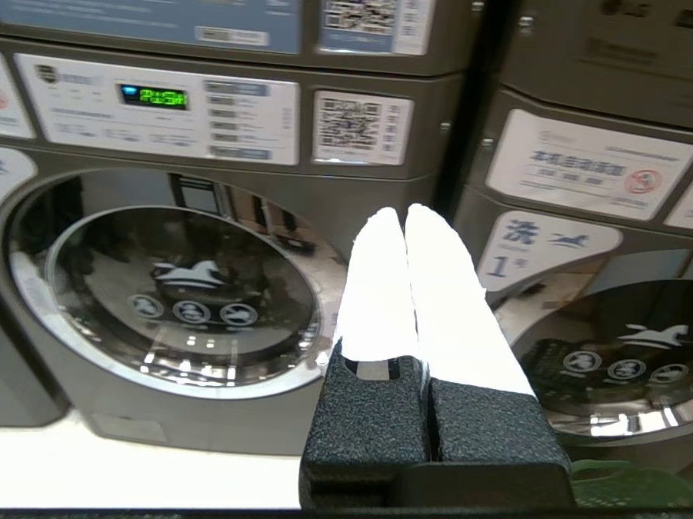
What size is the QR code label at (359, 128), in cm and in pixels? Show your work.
Physical size ~ 10.1 cm
Endpoints: (314, 126), (406, 132)
Size in pixels = sqrt((406 - 314)**2 + (132 - 126)**2) = 92 px
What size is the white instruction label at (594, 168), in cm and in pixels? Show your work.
Physical size ~ 19.4 cm
Endpoints: (497, 149), (674, 185)
Size in pixels = sqrt((674 - 497)**2 + (185 - 149)**2) = 181 px
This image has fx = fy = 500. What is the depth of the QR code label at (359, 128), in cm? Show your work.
Distance from the camera = focal length * physical size / size in pixels = 500 * 10.1 / 92 = 54.9 cm
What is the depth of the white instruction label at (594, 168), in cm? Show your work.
Distance from the camera = focal length * physical size / size in pixels = 500 * 19.4 / 181 = 53.6 cm
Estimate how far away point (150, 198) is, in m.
0.633
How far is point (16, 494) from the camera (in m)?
1.100
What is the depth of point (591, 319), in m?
0.728
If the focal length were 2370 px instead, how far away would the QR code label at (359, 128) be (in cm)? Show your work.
Distance from the camera = focal length * physical size / size in pixels = 2370 * 10.1 / 92 = 260.2 cm
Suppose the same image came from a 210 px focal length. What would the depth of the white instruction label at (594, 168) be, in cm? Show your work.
Distance from the camera = focal length * physical size / size in pixels = 210 * 19.4 / 181 = 22.5 cm
